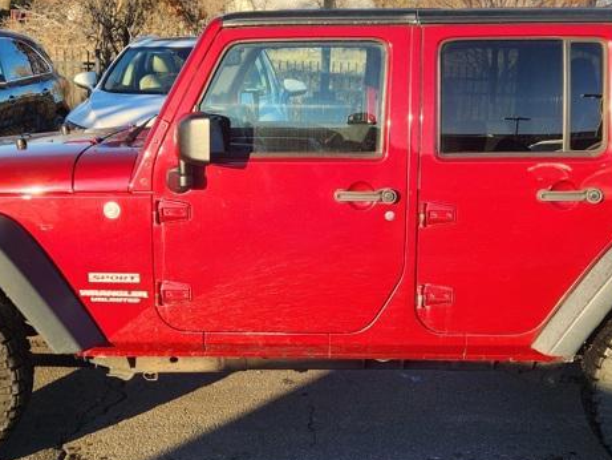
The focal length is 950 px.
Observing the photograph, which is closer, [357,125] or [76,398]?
[357,125]

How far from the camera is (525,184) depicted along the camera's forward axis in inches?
141

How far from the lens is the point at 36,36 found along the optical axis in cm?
2131

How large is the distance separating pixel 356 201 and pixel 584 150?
2.96 feet

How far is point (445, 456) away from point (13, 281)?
193 centimetres

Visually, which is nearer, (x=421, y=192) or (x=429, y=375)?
(x=421, y=192)

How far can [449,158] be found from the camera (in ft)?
11.8

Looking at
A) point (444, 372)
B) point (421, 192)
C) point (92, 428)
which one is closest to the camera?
point (421, 192)

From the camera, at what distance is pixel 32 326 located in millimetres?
3801

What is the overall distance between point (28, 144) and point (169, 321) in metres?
1.14

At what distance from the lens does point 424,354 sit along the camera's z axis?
376 cm

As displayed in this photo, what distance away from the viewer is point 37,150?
4.03 metres

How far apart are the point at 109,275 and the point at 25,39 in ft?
26.3

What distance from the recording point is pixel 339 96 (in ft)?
12.0

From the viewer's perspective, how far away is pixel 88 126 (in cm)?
896

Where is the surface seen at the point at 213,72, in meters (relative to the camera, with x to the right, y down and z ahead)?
(-0.36, -0.61, 3.69)

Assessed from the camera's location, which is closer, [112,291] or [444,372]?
[112,291]

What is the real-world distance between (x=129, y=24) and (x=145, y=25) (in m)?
0.94

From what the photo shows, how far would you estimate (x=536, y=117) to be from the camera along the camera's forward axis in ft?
11.9

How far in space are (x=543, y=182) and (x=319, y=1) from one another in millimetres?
19791

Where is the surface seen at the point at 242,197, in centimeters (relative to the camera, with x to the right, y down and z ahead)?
(-24, -12, 364)

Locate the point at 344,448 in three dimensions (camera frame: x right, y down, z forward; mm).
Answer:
(171, 960, 4191)

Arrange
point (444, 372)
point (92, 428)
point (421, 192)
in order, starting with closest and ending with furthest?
point (421, 192) < point (92, 428) < point (444, 372)
